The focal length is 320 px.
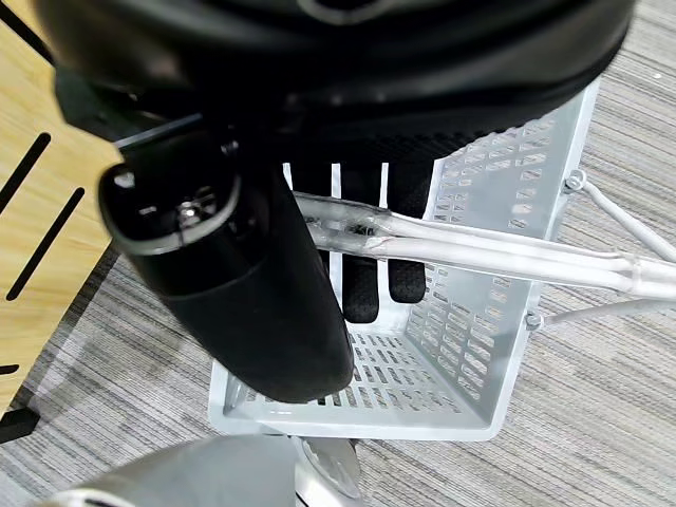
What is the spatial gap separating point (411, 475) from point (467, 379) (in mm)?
363

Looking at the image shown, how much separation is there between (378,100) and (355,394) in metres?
0.275

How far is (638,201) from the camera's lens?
2.026ft

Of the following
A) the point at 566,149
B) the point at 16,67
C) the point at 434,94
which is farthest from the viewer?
the point at 16,67

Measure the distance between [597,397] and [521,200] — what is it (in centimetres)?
50.5

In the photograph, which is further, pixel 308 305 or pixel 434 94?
pixel 308 305

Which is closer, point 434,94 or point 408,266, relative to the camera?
point 434,94

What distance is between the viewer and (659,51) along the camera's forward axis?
0.667m

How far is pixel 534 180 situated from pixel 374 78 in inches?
10.55

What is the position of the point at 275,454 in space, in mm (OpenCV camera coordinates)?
(-42, 129, 215)

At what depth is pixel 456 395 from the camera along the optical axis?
311 mm

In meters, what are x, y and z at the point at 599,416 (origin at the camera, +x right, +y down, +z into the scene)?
(0.457, 0.268, 0.554)

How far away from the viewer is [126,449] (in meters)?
0.593

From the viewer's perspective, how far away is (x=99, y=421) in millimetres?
605

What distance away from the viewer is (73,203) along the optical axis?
0.483 metres

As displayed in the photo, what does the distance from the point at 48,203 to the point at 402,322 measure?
0.519 m

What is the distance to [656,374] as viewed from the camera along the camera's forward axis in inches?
21.94

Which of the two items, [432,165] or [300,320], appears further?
[432,165]

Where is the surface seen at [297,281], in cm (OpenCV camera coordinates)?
(-0.8, 0.4, 6.6)

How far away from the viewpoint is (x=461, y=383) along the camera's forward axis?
0.311 metres

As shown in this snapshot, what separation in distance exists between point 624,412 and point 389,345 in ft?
1.618

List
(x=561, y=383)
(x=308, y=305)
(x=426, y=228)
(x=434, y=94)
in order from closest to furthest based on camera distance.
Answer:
(x=434, y=94) → (x=308, y=305) → (x=426, y=228) → (x=561, y=383)

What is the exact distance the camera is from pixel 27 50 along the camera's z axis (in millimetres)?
348
